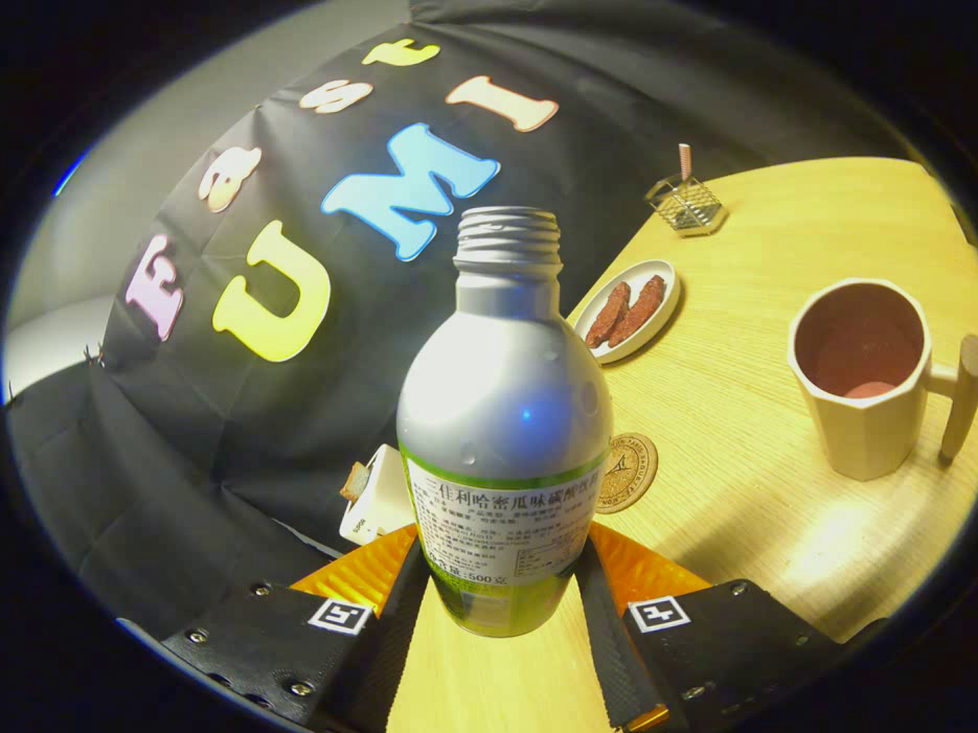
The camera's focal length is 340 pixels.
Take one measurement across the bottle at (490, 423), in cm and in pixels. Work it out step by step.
Real size ≈ 5.8 cm
Edges: (399, 446), (609, 394)
Size in pixels = √((609 - 399)² + (446 - 394)²) = 216 px
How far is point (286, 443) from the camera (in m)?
0.718
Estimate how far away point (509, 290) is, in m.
0.080
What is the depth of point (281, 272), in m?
0.622
